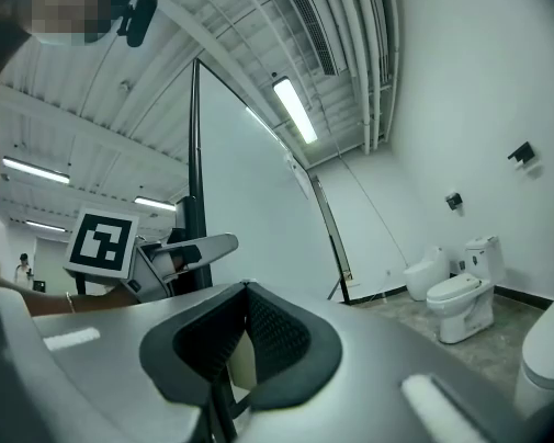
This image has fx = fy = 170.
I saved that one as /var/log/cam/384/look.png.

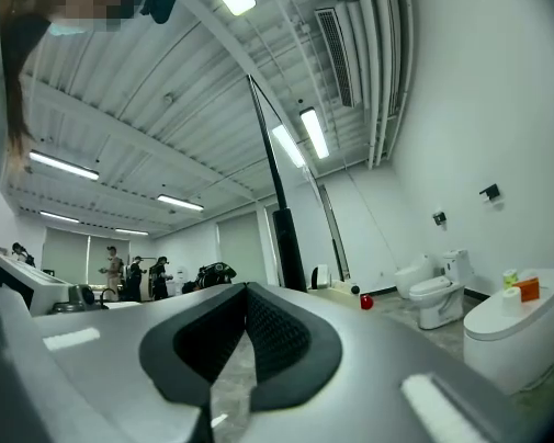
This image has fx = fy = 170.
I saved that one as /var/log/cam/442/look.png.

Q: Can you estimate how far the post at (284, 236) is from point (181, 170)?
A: 9.4 feet
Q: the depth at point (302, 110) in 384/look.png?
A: 5.2 feet
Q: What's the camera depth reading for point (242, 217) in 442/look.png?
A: 14.0 feet
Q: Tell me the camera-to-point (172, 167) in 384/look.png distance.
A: 6.7 feet
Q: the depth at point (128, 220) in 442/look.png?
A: 12.3 feet
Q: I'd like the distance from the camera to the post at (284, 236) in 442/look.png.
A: 1.0 feet
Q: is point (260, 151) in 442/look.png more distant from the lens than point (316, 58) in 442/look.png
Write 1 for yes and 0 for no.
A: 1
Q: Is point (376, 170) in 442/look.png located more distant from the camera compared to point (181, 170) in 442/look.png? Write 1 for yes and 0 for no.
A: 1
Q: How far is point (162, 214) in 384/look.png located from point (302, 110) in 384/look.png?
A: 11.8 feet
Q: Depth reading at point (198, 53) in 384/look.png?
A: 2.9 feet
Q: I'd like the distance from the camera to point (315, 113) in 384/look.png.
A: 6.6 feet
